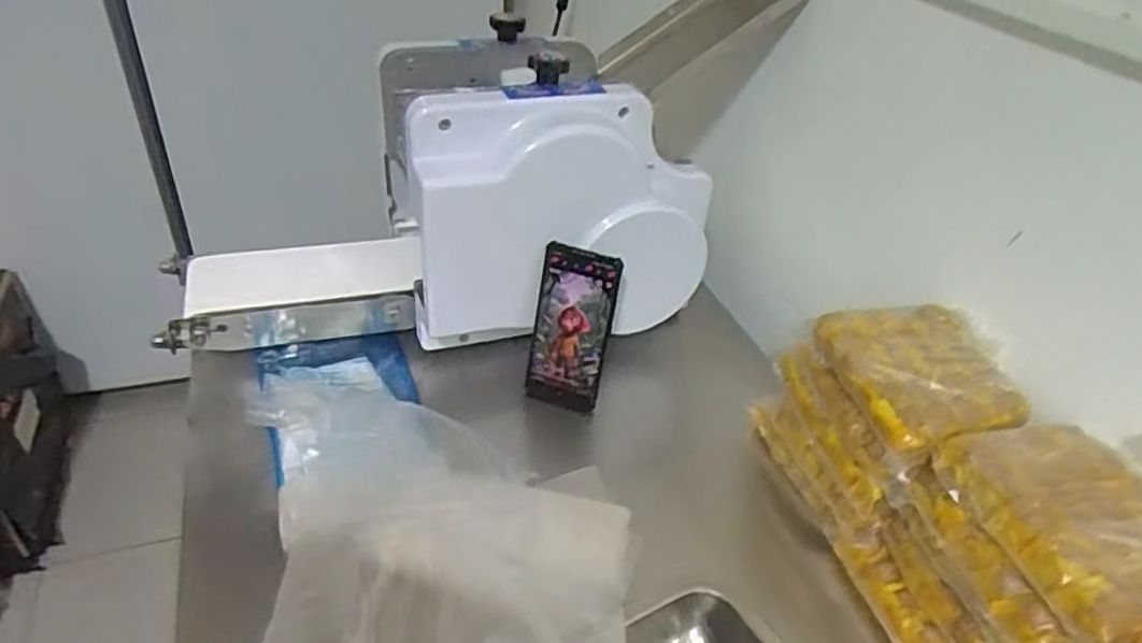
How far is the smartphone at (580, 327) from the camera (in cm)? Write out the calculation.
Opposite edges: (588, 250), (559, 406)
True size across the line of sight ≈ 15.8 cm
Size in pixels = √((588 - 559)² + (406 - 250)²) = 159 px
Focal length ≈ 740 px
Depth = focal length · true size / size in pixels = 740 · 15.8 / 159 = 73.5 cm
